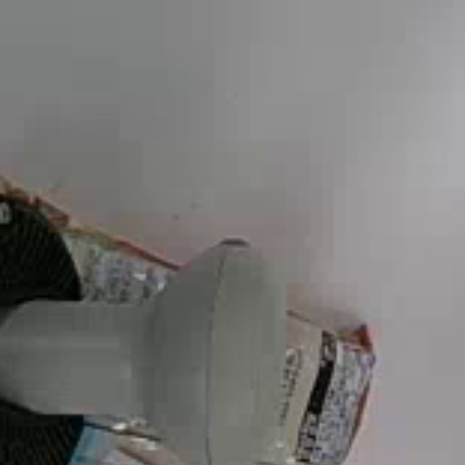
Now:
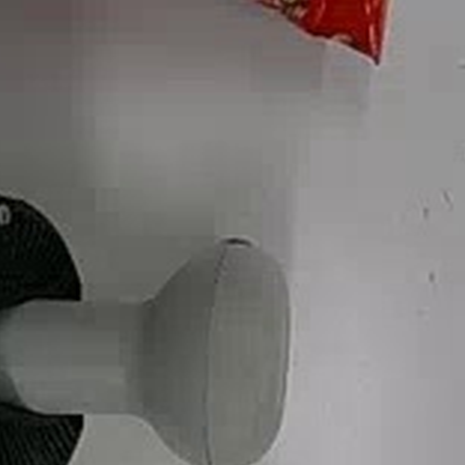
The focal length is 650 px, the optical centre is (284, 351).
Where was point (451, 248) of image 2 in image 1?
out of view
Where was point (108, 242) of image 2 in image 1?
out of view
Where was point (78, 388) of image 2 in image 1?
moved
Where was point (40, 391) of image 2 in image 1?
moved
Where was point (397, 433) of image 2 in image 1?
out of view
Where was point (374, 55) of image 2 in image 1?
out of view
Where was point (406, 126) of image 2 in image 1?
out of view
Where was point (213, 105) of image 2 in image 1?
out of view
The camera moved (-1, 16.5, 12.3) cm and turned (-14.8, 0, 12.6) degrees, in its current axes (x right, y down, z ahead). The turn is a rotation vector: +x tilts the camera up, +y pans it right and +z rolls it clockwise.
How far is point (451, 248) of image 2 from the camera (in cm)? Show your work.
In image 1: out of view, so can't triangulate
Estimated depth ≈ 29.5 cm
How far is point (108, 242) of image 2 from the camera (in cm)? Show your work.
In image 1: out of view, so can't triangulate
Estimated depth ≈ 21.9 cm
